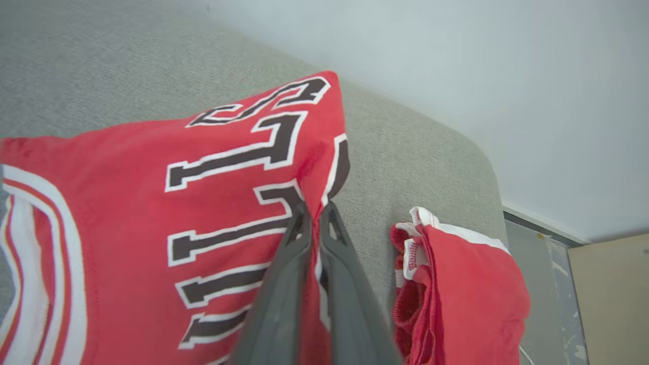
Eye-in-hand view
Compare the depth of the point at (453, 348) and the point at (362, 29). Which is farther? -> The point at (362, 29)
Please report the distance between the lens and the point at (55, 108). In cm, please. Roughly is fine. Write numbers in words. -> Nineteen centimetres
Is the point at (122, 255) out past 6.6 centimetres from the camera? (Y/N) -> Y
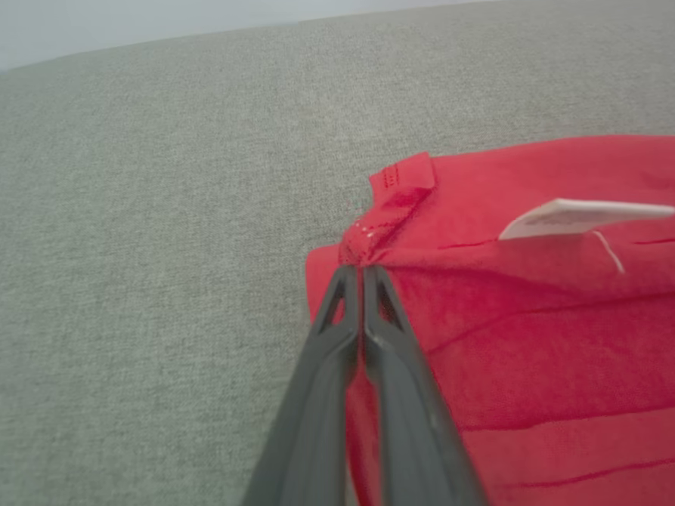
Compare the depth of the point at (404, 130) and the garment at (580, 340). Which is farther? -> The point at (404, 130)
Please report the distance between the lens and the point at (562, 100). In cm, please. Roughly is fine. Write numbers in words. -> Nineteen centimetres
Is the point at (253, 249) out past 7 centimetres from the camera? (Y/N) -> Y
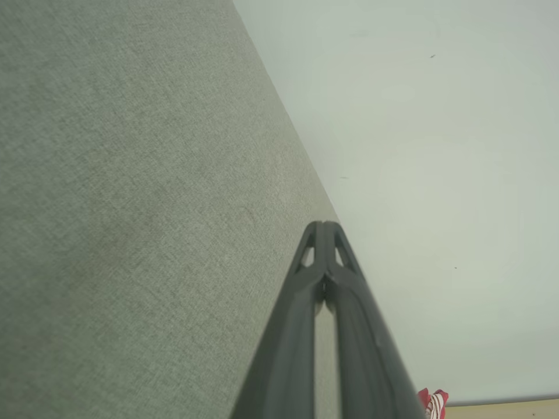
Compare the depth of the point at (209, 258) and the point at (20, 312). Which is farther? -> The point at (209, 258)
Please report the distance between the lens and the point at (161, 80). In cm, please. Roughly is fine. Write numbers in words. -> Twenty-one centimetres
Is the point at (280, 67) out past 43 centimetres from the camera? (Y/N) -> Y
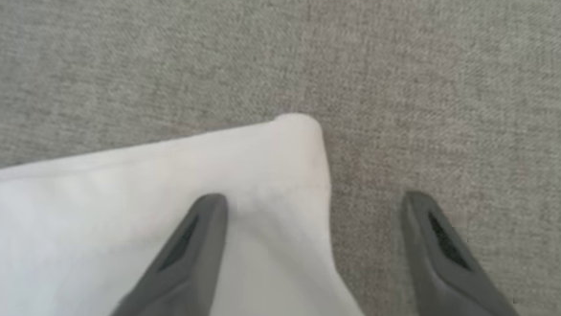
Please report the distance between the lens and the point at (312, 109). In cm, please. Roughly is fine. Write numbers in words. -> Eleven centimetres
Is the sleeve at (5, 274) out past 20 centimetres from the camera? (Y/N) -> N
